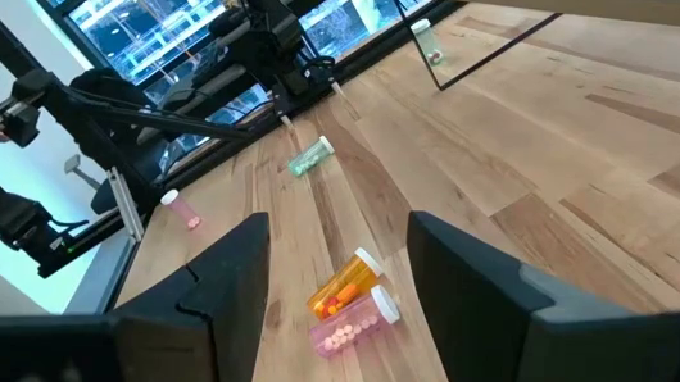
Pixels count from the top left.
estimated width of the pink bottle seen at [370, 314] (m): 0.027
